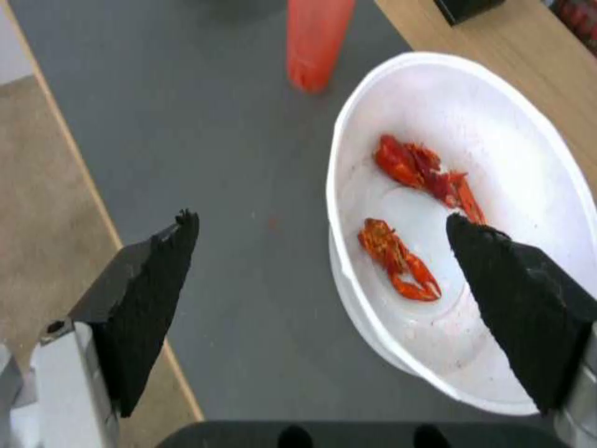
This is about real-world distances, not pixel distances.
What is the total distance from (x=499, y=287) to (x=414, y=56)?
0.23 meters

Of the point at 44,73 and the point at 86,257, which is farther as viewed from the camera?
the point at 86,257

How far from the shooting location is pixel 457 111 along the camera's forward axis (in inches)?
12.41

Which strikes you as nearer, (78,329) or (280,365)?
(78,329)

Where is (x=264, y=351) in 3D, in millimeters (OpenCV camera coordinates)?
(-31, 85, 270)

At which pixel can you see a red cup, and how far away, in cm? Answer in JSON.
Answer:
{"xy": [317, 37], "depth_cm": 30.4}

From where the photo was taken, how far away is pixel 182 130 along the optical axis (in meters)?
0.32

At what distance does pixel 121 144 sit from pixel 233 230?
0.437ft

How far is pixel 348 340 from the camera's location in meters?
0.28

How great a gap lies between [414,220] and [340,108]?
13.1cm

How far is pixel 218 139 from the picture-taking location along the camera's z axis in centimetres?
32.4

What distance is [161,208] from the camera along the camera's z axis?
291mm

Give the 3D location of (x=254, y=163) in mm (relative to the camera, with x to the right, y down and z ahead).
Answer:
(-48, -48, 322)

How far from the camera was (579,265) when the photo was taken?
0.25 meters

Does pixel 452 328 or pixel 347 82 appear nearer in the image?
pixel 452 328

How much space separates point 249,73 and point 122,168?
0.524ft

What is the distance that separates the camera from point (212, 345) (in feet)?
0.86

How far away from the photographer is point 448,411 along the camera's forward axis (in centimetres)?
28.1

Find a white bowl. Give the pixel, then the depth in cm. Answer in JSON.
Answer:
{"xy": [473, 112], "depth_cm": 31.0}
